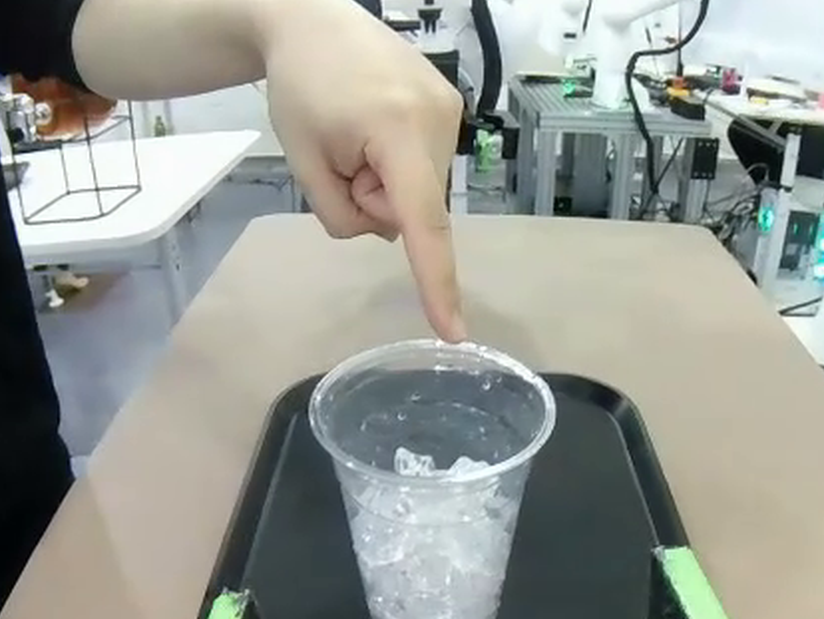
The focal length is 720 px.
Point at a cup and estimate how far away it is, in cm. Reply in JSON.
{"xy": [432, 496], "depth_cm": 25.2}
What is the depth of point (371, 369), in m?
0.29
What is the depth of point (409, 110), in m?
0.28
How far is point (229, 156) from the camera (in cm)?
112.5
